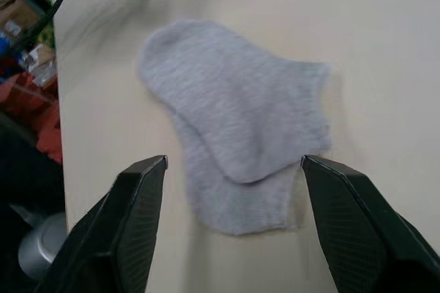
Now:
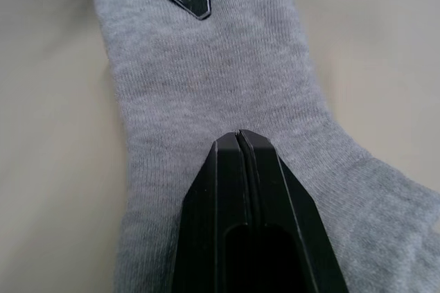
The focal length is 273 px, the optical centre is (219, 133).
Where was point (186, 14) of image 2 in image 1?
[196, 37]
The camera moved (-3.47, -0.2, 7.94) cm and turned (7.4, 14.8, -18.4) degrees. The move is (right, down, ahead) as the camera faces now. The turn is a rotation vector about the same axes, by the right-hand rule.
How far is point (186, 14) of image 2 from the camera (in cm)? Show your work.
Match in image 1: (196, 37)
Lens distortion: small
With the camera's turn undone = (196, 37) rotated by (-7.4, -14.8, 18.4) degrees = (152, 58)
Shift in y = 58 − 14 = 44 px
Pixels from centre = 58 − 133 = -75 px
Depth = (focal length × move down − pixels from centre × move ahead) / shift = (273 × (-0.2) − (-75) × 7.94) / 44 = (-54.6 − (-595.5)) / 44 = 540.9 / 44 = 12.3 cm
